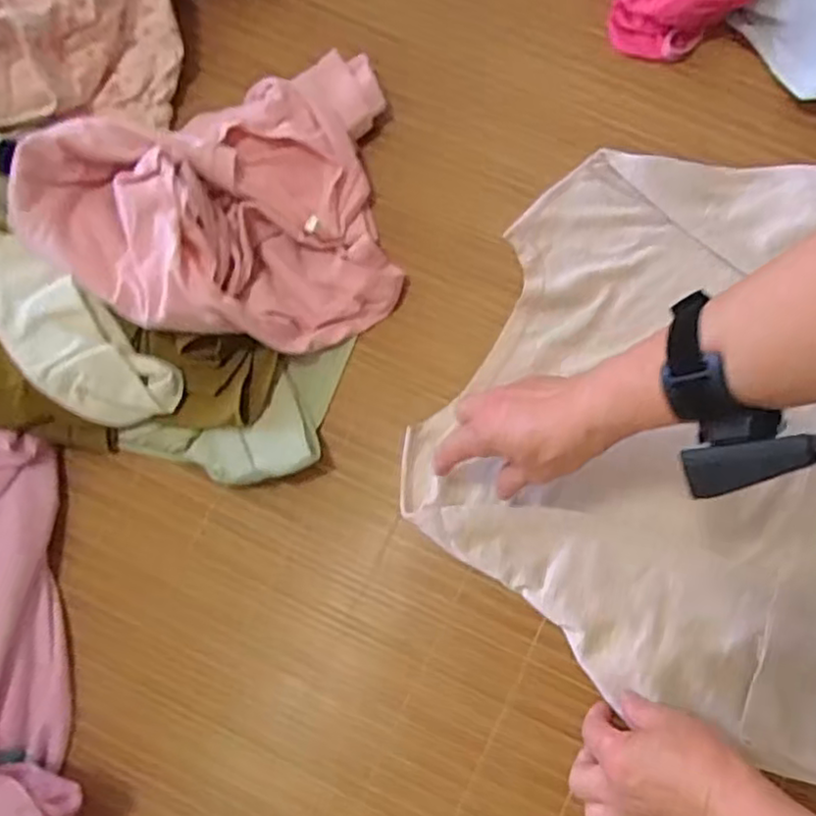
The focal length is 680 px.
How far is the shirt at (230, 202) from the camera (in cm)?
55.3
